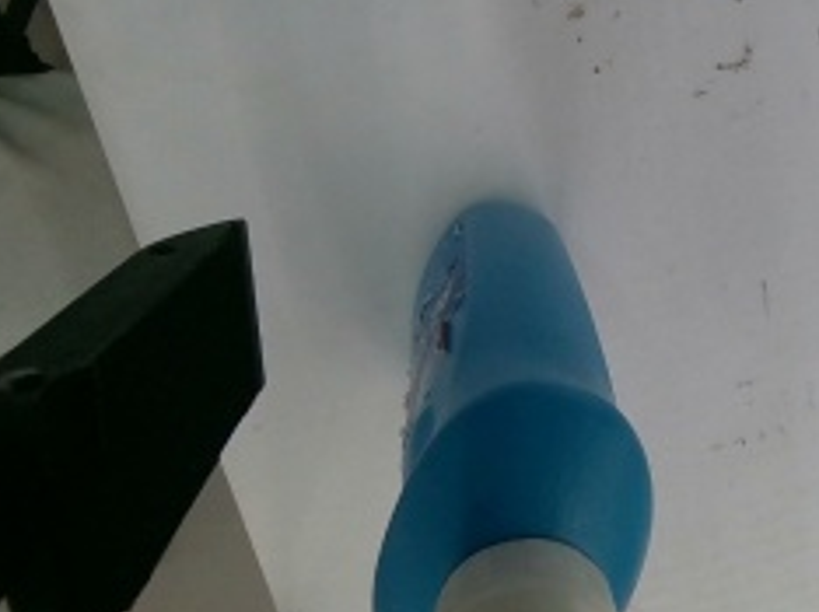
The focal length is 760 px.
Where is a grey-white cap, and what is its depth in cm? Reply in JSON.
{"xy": [519, 589], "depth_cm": 12.0}
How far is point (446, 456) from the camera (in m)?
0.144
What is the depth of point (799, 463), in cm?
33.8
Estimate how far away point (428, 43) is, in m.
0.283
